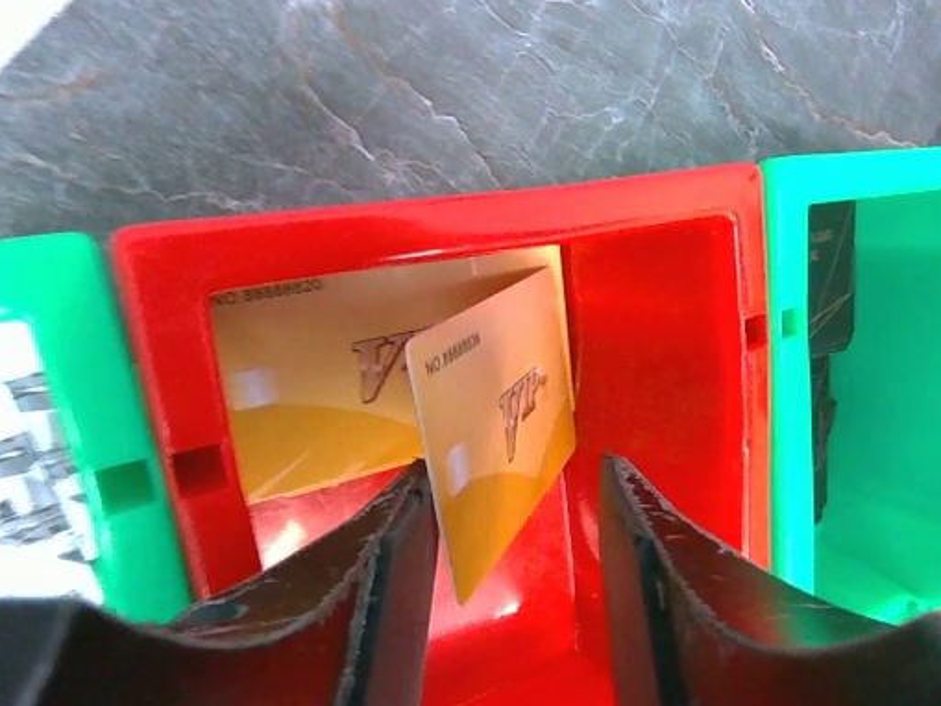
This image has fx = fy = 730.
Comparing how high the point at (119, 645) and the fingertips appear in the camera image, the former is lower.
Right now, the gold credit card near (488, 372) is 0.9 inches from the gripper tips.
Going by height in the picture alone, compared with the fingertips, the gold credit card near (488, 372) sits higher.
